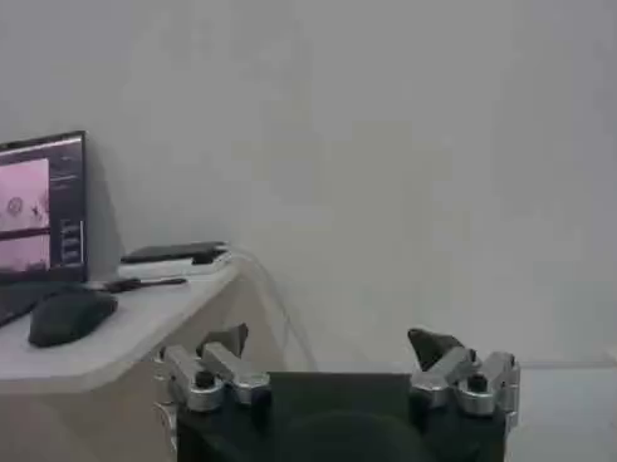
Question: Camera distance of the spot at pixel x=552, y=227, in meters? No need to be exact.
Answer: About 0.57 meters

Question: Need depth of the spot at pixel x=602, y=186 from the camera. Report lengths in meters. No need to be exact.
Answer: About 0.55 meters

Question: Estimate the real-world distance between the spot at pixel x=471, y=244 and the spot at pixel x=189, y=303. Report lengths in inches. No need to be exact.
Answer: About 16 inches

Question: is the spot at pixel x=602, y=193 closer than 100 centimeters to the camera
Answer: Yes

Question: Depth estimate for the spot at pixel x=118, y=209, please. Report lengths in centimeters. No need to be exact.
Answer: About 72 centimeters

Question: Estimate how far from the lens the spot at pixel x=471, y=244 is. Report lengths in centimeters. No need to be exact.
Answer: About 60 centimeters

